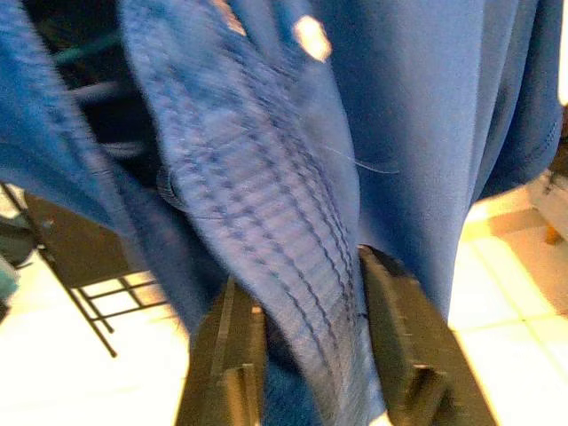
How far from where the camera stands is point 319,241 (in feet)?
0.278

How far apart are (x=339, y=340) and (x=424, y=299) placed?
0.074 ft

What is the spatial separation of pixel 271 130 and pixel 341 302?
0.044 m

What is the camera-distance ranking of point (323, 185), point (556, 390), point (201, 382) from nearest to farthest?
point (201, 382)
point (323, 185)
point (556, 390)

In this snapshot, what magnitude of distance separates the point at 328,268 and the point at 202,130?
0.140 ft

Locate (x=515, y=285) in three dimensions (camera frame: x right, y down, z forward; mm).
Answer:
(587, 200, 910)

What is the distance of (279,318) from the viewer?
2.99 inches

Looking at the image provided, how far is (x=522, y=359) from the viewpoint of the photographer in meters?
0.833

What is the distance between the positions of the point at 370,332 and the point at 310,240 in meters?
0.025

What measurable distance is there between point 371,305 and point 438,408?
24 millimetres

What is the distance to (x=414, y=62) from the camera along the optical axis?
0.282 feet

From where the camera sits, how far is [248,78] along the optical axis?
0.265 ft

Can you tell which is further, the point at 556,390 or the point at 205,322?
the point at 556,390

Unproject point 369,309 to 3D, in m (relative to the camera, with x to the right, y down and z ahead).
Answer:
(0.020, 0.024, 0.084)

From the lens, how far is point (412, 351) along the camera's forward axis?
6.8 centimetres

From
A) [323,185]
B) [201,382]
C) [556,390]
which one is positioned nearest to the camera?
[201,382]

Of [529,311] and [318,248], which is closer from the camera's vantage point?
[318,248]

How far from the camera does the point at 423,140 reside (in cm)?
9.5

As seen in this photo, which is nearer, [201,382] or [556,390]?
[201,382]

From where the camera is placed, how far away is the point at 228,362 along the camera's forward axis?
0.067 metres

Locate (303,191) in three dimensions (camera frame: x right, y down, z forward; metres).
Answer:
(0.004, -0.004, 0.084)

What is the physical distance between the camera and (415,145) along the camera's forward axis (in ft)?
0.316
